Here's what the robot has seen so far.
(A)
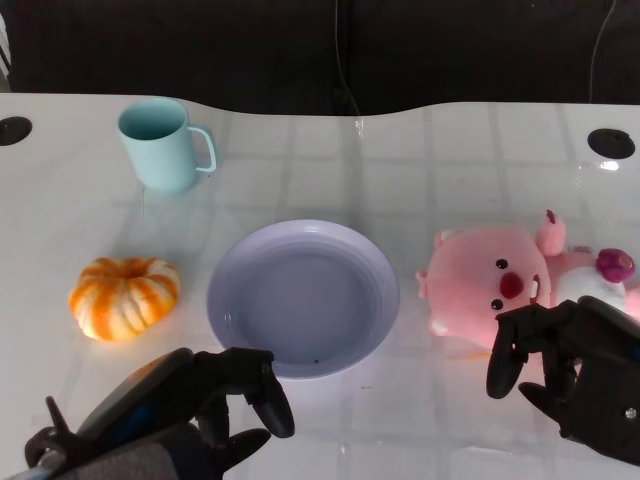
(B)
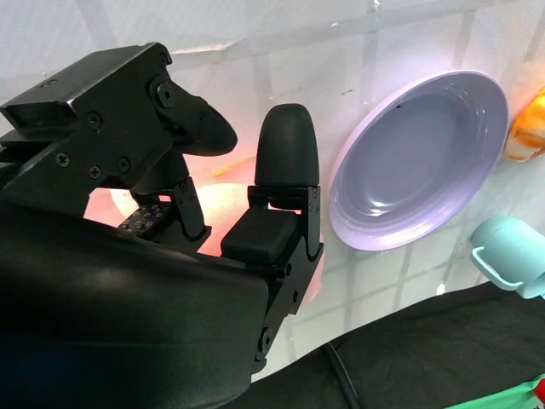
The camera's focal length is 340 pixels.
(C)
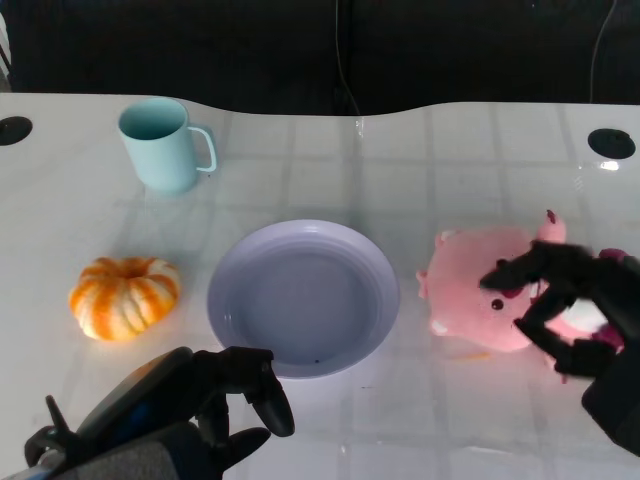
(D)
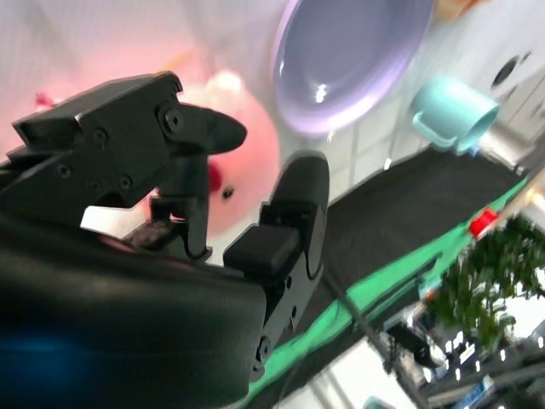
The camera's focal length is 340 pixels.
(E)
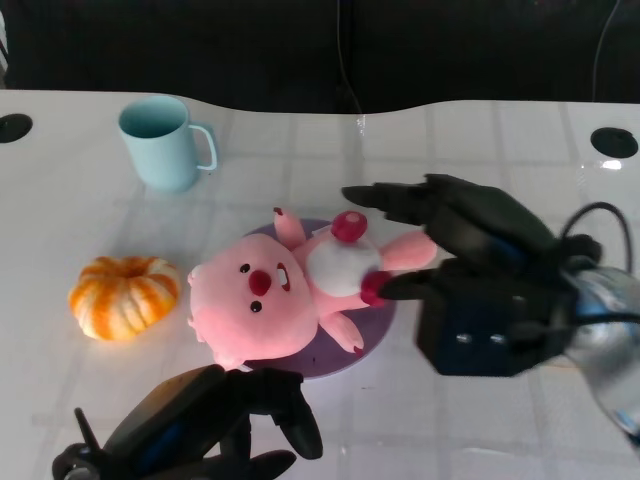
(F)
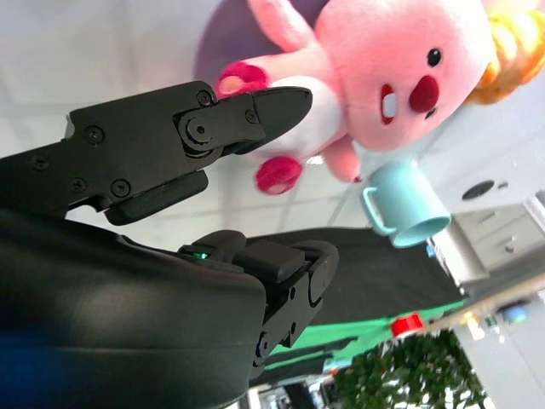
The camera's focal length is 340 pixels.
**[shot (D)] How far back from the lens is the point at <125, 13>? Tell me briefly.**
Somewhere near 211mm.

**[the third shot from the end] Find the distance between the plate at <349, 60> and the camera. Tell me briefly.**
It's roughly 351mm from the lens.

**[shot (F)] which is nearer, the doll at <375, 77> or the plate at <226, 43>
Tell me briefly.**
That would be the doll.

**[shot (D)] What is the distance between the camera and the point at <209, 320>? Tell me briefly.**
About 72mm from the camera.

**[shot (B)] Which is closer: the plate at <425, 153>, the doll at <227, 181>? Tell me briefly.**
the doll

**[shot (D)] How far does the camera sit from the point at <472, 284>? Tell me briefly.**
The point at <472, 284> sits about 4803mm away.

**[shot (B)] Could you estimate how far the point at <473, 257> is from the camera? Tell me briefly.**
That's 447mm.

